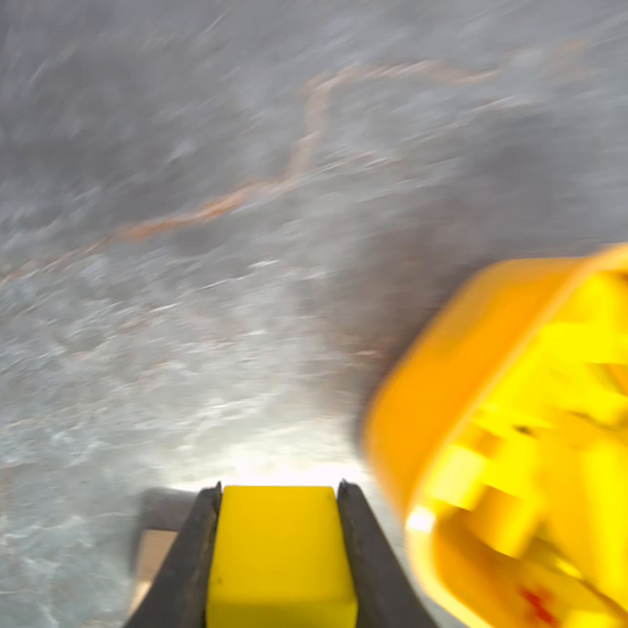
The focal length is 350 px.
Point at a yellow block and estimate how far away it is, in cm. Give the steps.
Pixel: (281, 581)
Endpoints: (213, 557), (346, 557)
Span in pixels = 346 - 213 = 133 px
Real span: about 2.6 cm
Distance from the camera = focal length * real span / span in pixels = 350 * 2.6 / 133 = 6.8 cm
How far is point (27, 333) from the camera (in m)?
0.15
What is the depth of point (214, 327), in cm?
16.6
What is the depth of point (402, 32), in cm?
16.3
